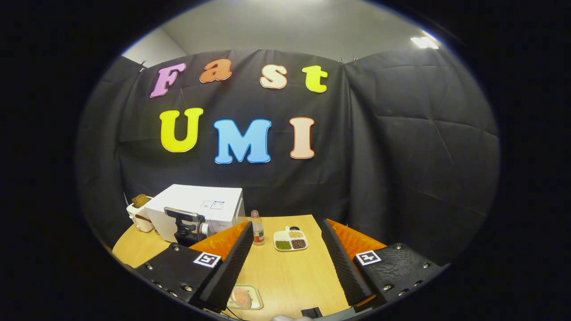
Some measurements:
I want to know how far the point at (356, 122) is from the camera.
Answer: 85.2 cm.
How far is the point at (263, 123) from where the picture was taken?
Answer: 82.4 cm.
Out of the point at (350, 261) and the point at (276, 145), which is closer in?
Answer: The point at (350, 261).
